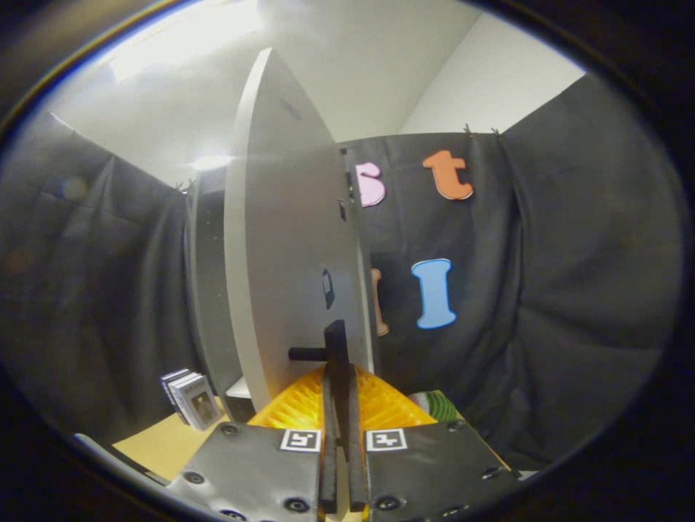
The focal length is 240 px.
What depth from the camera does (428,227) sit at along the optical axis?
0.904 meters

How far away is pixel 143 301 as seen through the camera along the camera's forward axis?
707 mm

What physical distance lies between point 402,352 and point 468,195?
0.802m

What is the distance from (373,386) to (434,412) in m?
0.657

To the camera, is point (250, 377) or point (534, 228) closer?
point (250, 377)

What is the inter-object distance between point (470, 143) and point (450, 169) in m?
0.220

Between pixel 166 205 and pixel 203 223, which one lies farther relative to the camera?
pixel 166 205

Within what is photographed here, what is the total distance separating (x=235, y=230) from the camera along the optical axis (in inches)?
4.88

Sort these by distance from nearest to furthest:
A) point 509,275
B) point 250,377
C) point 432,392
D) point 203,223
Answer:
point 250,377
point 203,223
point 432,392
point 509,275

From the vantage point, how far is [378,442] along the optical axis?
0.059m

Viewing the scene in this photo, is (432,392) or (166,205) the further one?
(166,205)

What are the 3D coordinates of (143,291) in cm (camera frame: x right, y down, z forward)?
(-86.4, 13.7, 72.2)

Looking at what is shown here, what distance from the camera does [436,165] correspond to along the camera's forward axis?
909 mm

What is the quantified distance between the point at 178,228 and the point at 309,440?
1390mm

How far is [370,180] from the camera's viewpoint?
97.4cm

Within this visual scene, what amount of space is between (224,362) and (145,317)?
609 mm

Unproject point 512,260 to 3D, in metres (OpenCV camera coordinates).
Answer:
(0.701, -0.010, 0.831)

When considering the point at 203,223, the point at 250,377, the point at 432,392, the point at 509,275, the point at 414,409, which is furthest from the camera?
the point at 509,275

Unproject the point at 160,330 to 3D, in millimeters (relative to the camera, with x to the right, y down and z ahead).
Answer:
(-819, 336, 755)

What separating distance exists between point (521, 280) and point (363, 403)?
3.404 feet

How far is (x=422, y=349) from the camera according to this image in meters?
0.879

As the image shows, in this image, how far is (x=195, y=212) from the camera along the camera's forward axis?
45.5 cm

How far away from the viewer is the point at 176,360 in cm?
78.1
